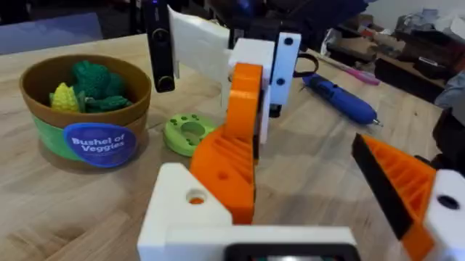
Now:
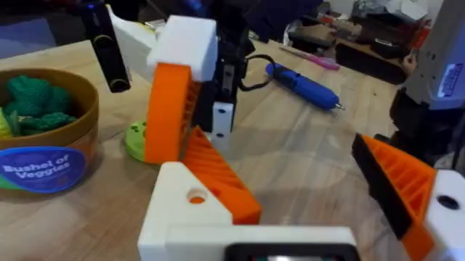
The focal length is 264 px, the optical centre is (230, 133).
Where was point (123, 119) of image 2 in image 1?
[163, 112]
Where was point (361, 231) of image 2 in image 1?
[391, 248]
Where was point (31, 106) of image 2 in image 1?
[92, 88]
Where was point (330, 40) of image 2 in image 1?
[370, 54]
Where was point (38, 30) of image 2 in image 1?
[90, 23]
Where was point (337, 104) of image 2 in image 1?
[374, 120]
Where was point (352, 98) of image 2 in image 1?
[390, 115]
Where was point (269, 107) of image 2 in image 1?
[304, 115]
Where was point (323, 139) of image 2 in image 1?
hidden
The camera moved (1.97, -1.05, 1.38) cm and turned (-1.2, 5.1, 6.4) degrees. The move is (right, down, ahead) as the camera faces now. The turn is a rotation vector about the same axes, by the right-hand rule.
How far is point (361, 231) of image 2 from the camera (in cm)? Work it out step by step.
In image 1: (391, 248)
Lens distortion: small
Corrected for the turn = (391, 248) rotated by (1.2, -5.1, -6.4) degrees = (370, 220)
Parallax in y = 220 − 231 = -11 px
Pixels from centre = 220 − 133 = 87 px
Depth = (focal length × move down − pixels from centre × move ahead) ÷ parallax = (264 × (-1.05) − 87 × 1.38) ÷ (-11) = (-277.2 − 120.06) ÷ (-11) = -397.26 ÷ (-11) = 36.1 cm
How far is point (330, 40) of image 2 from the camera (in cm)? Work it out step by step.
In image 1: (370, 54)
Lens distortion: small
Corrected for the turn = (370, 54) rotated by (1.2, -5.1, -6.4) degrees = (333, 38)
Parallax in x = 333 − 330 = 3 px, too small to triangulate
Depth by eye ≈ 154.1 cm
